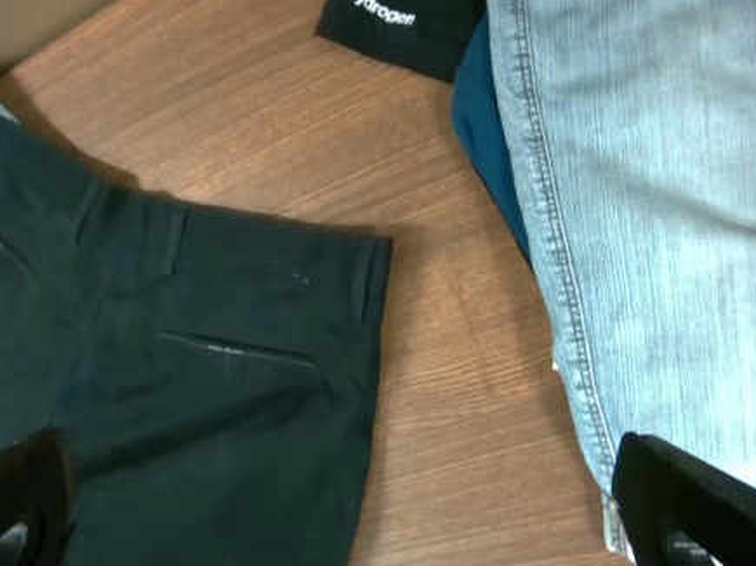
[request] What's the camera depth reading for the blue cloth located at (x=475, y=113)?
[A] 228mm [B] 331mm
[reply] B
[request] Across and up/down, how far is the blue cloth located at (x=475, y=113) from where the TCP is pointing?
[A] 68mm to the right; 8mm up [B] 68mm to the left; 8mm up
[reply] A
